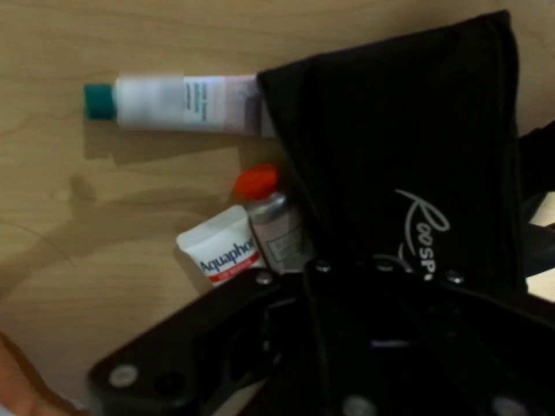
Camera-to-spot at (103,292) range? 16.3 centimeters
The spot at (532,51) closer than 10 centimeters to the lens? nope
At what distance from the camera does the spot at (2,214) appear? 14.1 centimeters
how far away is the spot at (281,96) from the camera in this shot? 14.5 centimeters
